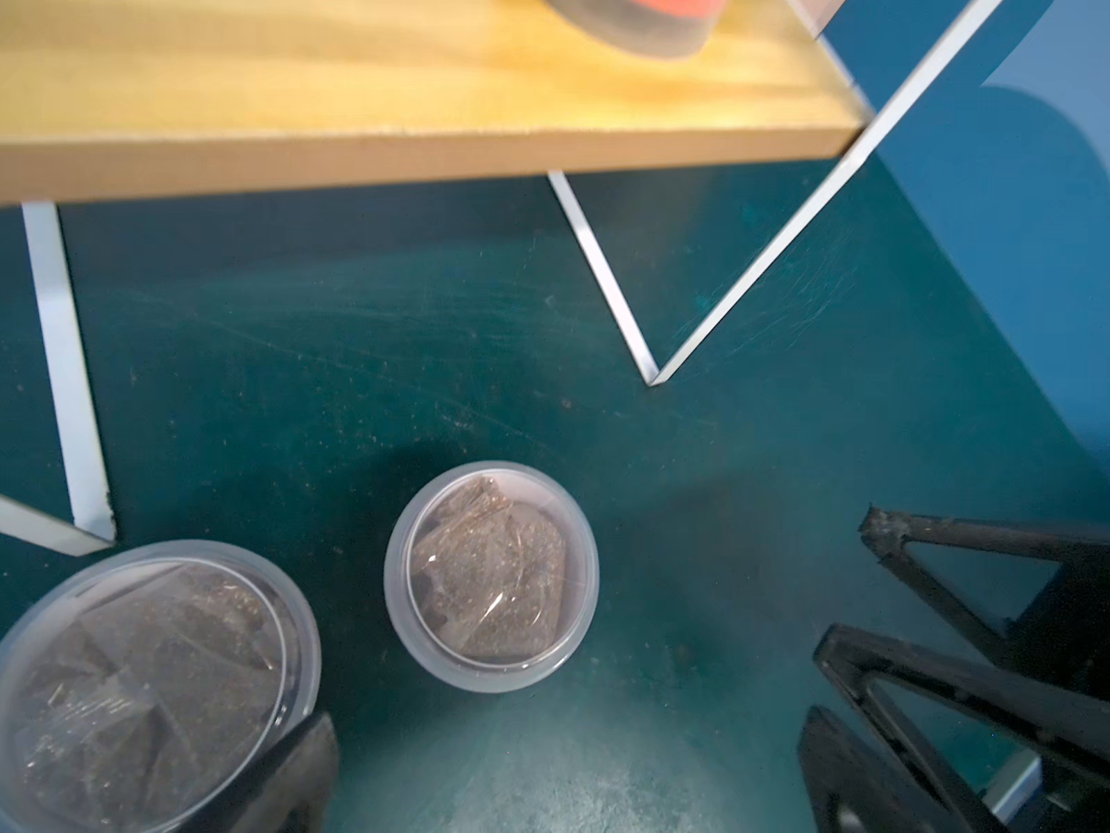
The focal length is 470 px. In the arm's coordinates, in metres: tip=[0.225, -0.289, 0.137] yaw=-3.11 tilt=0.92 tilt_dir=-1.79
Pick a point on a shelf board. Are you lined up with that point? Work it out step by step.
Shelf board: at (75, 99)
Going straight down, the gripper lands at: (504, 694)
Offset right in the picture: about -0.095 m
Offset up in the picture: about 0.090 m
Picture right, in the arm's axes = (cos(yaw), sin(yaw)) = (cos(-3.11), sin(-3.11)) = (-1.000, -0.032)
Picture up, in the arm's axes = (-sin(yaw), cos(yaw)) = (0.032, -1.000)
Move = offset right * picture right + offset up * picture up = -0.095 * (-1.000, -0.032) + 0.090 * (0.032, -1.000) = (0.098, -0.087) m
Target = tip + move = (0.225, -0.289) + (0.098, -0.087) = (0.323, -0.376) m
Length of the move = sqrt(0.098^2 + (-0.087)^2) = 0.131 m
Lined up (within 0.02 m)? 0.131 >= 0.02, so no
